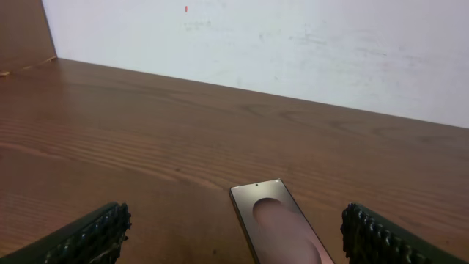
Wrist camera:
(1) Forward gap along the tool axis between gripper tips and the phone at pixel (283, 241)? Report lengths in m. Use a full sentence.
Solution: The forward distance from the fingertips along the gripper's pointing direction to the phone is 0.107 metres.
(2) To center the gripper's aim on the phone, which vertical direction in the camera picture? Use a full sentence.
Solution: In image space, the end effector points at the phone after moving down.
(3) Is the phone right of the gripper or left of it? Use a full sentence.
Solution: Compared with the jaws, the phone is off to the right.
